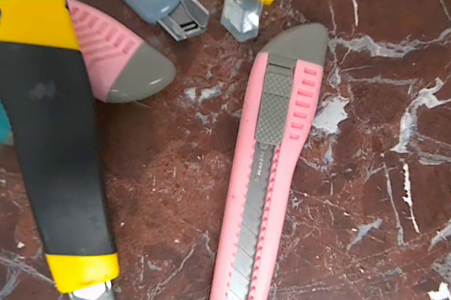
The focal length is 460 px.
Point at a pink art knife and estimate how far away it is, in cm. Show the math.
Pixel: (283, 89)
Opposite edges: (228, 190), (287, 203)
Size in the image = sqrt((287 - 228)^2 + (203 - 190)^2) = 60 px
Actual size ≈ 2.9 cm
Distance from the camera = focal length * actual size / size in the image = 460 * 2.9 / 60 = 22.2 cm
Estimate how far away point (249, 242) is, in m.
0.219
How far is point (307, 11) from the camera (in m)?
0.236
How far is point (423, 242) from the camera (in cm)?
23.2
